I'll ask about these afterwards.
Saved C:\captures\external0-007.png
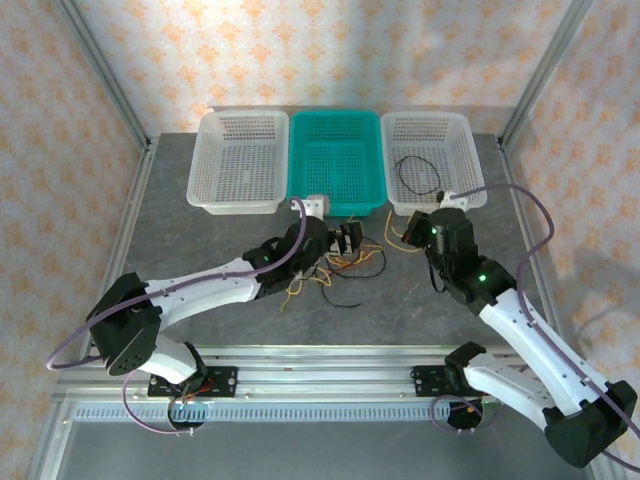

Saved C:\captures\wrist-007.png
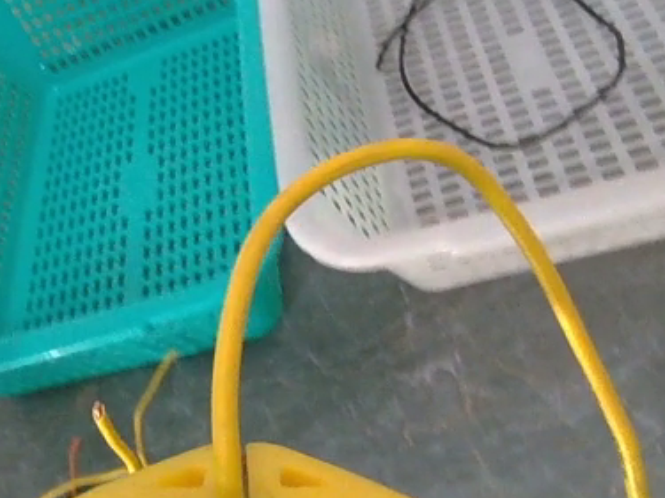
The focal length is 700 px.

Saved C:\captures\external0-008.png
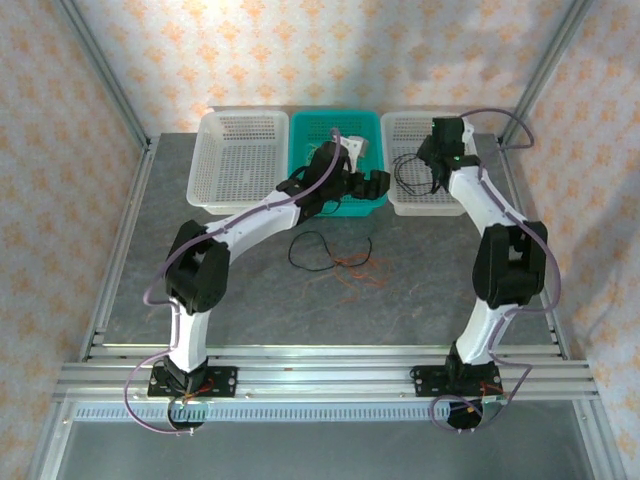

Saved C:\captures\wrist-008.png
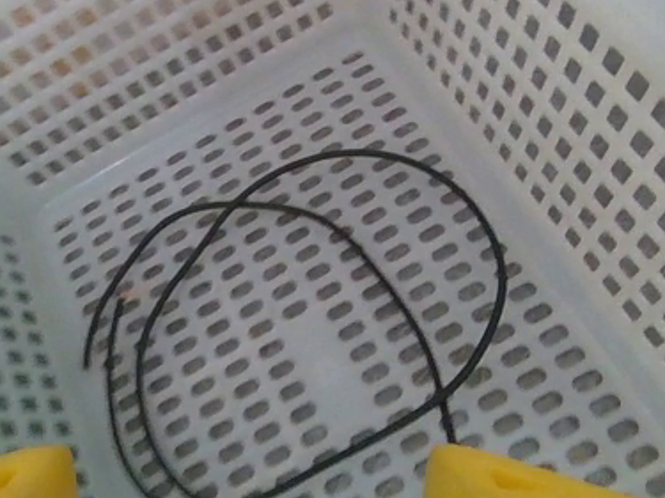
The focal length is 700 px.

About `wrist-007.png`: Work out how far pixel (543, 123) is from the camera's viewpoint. 0.399 m.
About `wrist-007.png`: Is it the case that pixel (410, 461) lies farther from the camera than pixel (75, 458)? No.
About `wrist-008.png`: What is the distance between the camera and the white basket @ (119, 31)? 0.280 m.
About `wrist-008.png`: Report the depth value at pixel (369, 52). 0.323 m.
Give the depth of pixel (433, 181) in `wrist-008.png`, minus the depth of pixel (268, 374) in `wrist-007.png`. -0.081 m.
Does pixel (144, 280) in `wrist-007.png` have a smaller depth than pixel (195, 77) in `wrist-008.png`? No.
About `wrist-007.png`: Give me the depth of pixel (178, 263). 0.428 m.
